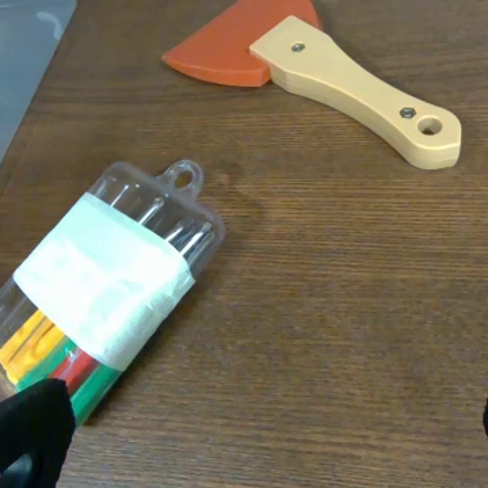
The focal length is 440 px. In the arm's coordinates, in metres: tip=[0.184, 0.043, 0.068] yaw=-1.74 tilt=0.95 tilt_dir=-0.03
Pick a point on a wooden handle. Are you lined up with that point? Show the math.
Wooden handle: at (320, 68)
Spot straight below the gripper: (319, 432)
Error right in the picture ≈ 0.008 m
Error up in the picture ≈ 0.173 m
Picture right, in the arm's axes = (cos(yaw), sin(yaw)) = (cos(-1.74), sin(-1.74)) = (-0.168, -0.986)
Picture up, in the arm's axes = (-sin(yaw), cos(yaw)) = (0.986, -0.168)
Move = error right × picture right + error up × picture up = 0.008 × (-0.168, -0.986) + 0.173 × (0.986, -0.168) = (0.169, -0.037) m
Target = tip + move = (0.184, 0.043) + (0.169, -0.037) = (0.353, 0.006) m
Length of the move = √(0.169² + (-0.037)²) = 0.173 m
Lined up (within 0.02 m)? 0.173 ≥ 0.02, so no
